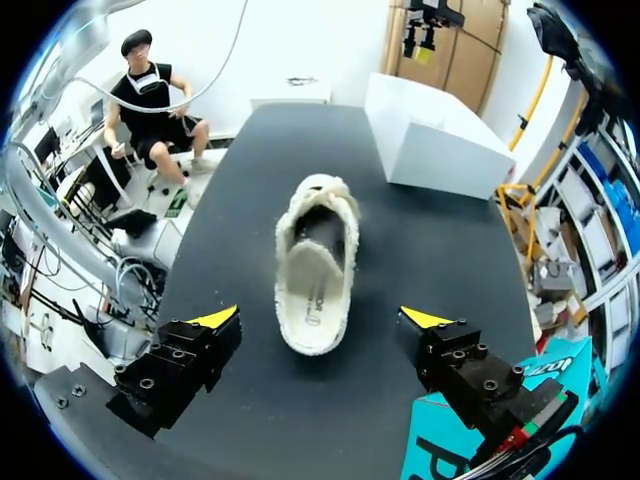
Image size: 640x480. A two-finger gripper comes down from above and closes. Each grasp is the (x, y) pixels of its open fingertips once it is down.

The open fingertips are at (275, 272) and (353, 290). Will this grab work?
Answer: Yes

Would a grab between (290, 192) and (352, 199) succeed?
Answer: No

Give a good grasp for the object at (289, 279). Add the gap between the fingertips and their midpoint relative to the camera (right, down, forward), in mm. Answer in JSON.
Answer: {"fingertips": [[275, 268], [354, 274]], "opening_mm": 90, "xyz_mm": [-6, 39, 232]}

